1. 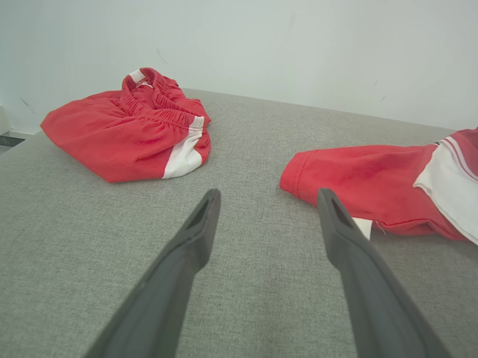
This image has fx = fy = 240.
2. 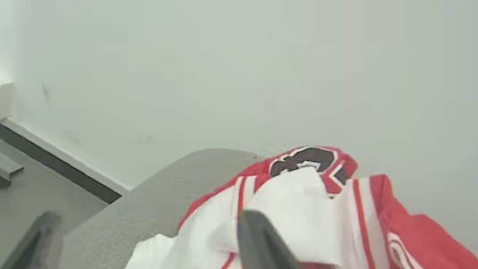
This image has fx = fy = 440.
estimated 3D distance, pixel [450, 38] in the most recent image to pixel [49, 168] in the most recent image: 30.0 inches.
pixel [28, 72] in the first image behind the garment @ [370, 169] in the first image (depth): 20.2 inches.
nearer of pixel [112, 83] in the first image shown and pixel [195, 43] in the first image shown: Pixel [195, 43] in the first image shown.
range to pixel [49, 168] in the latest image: 36.2 inches.
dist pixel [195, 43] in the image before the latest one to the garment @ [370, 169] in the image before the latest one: 21.7 inches.
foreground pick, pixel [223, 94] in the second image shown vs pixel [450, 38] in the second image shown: Pixel [450, 38] in the second image shown.
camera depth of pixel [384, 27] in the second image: 24.9 inches.
